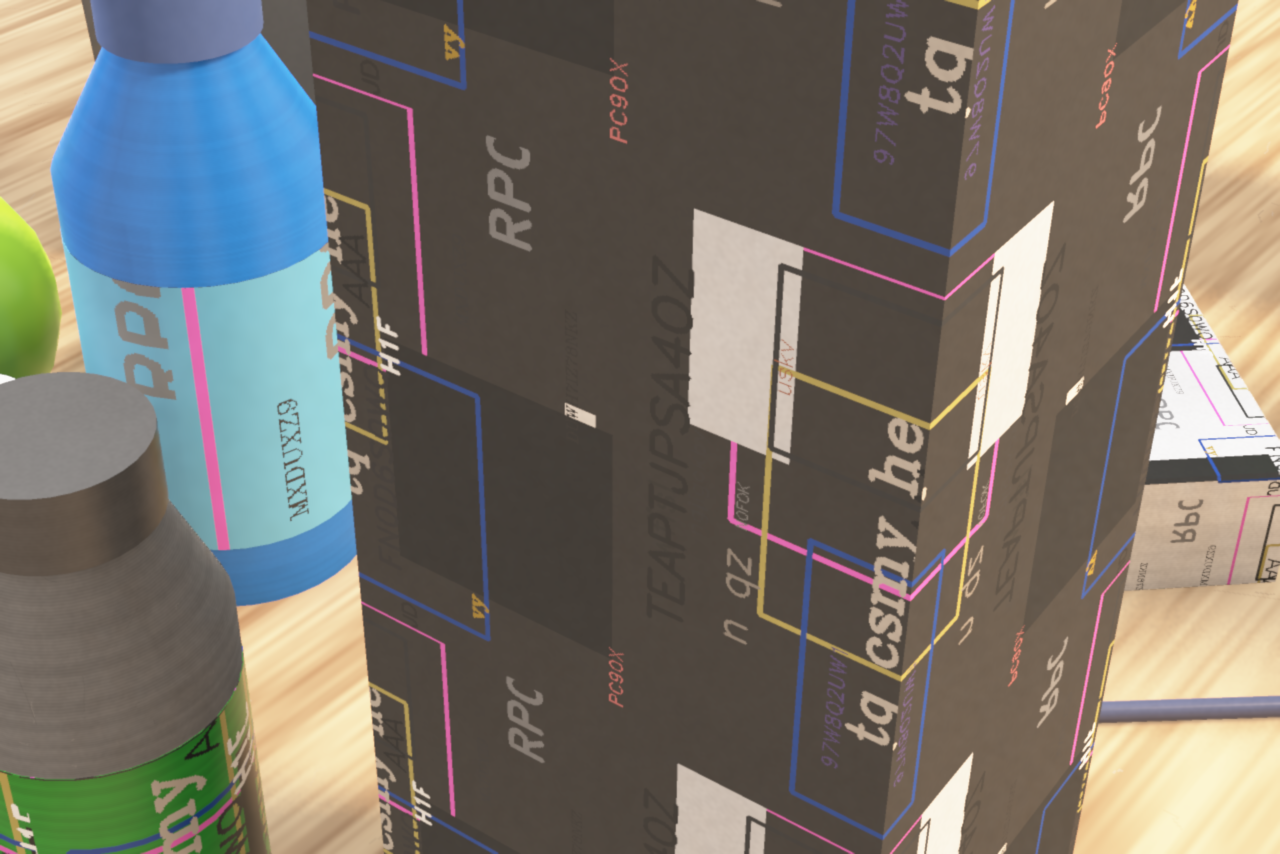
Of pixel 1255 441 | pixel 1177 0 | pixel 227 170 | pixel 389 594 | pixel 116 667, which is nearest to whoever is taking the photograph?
pixel 1177 0

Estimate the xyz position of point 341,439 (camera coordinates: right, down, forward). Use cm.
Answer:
(-6.0, 0.3, 40.8)

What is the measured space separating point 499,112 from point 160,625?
0.367 feet

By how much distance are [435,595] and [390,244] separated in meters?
0.049

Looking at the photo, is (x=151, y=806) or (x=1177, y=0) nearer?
(x=1177, y=0)

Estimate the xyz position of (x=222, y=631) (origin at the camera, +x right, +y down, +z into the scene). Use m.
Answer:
(-0.060, 0.030, 0.293)

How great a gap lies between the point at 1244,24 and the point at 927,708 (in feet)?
1.605

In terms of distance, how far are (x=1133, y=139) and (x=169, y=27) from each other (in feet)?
0.654

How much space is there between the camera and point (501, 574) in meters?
0.241

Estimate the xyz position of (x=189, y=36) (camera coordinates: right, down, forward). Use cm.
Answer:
(-7.9, -6.8, 35.5)

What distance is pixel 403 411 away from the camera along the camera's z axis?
0.237 metres

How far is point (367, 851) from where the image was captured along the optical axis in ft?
1.182

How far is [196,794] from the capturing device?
298 millimetres

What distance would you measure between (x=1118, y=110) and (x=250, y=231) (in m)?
0.202

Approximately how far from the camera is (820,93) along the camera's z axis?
0.589 feet

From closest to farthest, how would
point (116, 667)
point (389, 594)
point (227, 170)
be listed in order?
1. point (389, 594)
2. point (116, 667)
3. point (227, 170)

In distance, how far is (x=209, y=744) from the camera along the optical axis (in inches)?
11.65

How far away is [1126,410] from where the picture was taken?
0.798ft

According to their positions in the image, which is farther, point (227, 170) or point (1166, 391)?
point (1166, 391)

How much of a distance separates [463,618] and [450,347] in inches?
1.57

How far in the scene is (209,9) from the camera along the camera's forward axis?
354 millimetres

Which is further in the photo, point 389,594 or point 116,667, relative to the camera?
point 116,667

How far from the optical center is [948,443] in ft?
0.643
